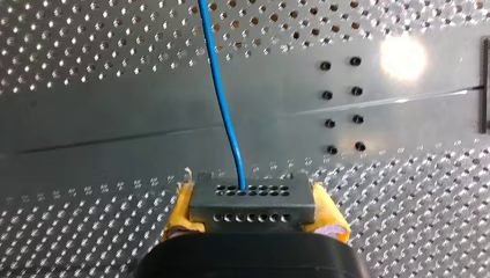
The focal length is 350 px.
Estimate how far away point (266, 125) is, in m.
0.383
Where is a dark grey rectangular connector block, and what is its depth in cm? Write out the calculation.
Location: (271, 207)
Edge pixels: (191, 203), (313, 203)
Size in the image = 313 - 191 = 122 px
Real size ≈ 4.0 cm
Depth = focal length × real size / size in the image = 350 × 4.0 / 122 = 11.5 cm
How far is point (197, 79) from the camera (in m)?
0.374
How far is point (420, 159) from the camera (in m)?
0.384
